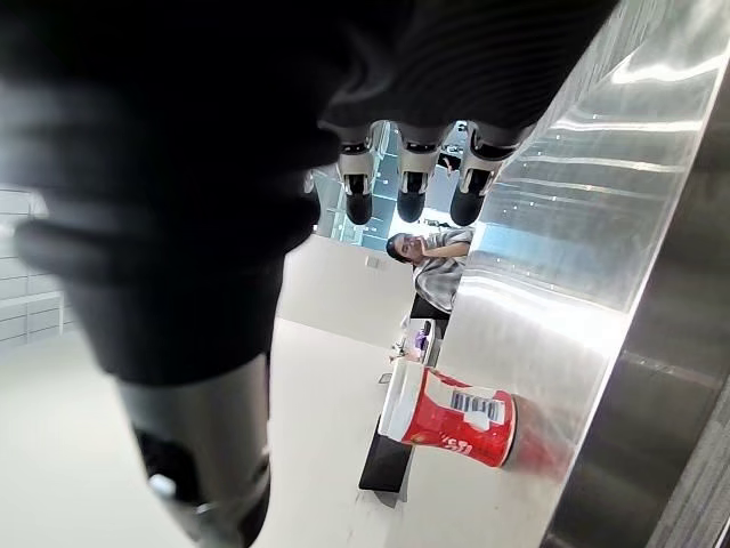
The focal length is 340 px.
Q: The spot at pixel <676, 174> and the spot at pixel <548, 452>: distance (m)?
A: 0.155 m
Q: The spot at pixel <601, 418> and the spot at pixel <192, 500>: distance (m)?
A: 0.152 m
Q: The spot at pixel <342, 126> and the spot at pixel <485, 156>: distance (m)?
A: 0.057 m
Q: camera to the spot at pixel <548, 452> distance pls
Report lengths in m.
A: 0.197 m
